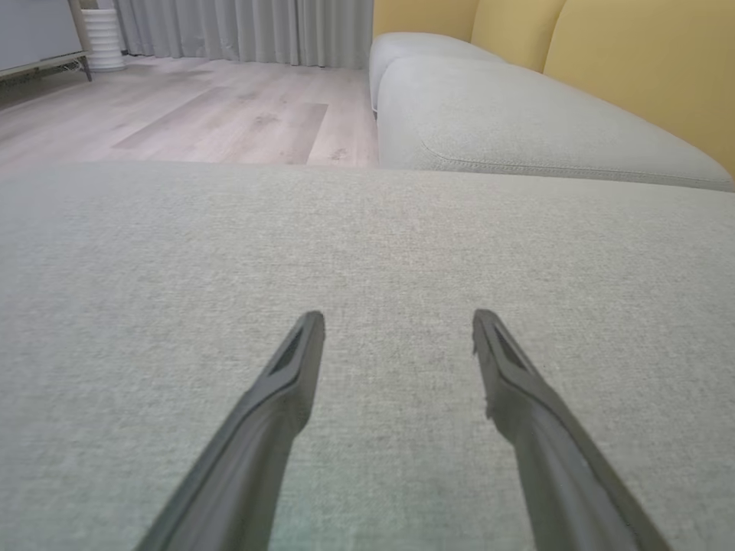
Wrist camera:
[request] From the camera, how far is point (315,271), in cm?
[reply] 20.8 cm.
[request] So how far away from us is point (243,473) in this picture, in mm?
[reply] 62 mm.
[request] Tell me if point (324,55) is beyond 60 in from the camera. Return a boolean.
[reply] True
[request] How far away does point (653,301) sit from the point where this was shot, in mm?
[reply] 190 mm.
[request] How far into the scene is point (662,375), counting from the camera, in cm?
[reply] 15.2 cm.
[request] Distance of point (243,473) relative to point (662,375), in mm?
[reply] 176 mm.
